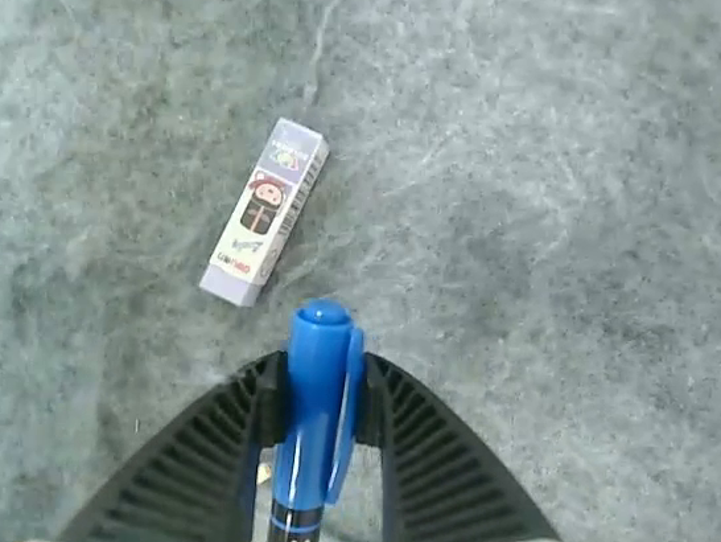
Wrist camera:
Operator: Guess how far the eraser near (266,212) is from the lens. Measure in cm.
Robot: About 19.2 centimetres from the camera.
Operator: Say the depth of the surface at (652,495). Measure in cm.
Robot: 19.0 centimetres, roughly.
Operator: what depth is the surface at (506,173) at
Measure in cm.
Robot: It's roughly 20.0 centimetres from the lens.
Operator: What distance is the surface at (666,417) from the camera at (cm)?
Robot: I'd say 19.1 centimetres.
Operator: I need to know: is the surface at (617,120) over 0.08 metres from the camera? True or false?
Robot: true
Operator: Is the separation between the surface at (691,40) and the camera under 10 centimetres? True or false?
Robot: false
